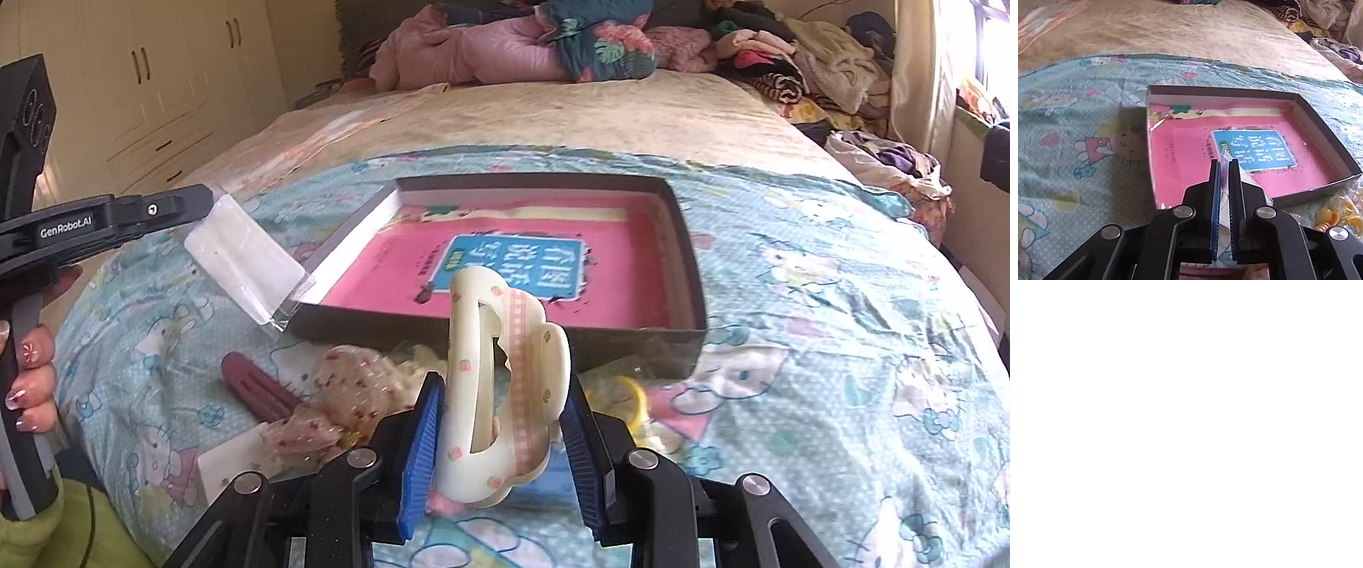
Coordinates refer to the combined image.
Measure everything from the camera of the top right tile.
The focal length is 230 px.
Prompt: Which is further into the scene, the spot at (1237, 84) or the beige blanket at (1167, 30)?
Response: beige blanket at (1167, 30)

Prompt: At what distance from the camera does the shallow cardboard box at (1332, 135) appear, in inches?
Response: 13.7

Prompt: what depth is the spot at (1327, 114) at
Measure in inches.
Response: 18.1

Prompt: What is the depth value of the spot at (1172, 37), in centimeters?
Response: 64.2

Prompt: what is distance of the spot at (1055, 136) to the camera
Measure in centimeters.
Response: 29.7

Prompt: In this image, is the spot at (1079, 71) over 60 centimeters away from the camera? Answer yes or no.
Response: No.

